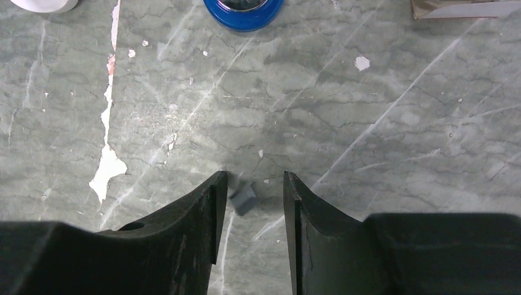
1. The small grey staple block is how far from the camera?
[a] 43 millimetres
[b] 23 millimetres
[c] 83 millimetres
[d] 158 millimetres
d
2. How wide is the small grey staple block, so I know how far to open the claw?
16 millimetres
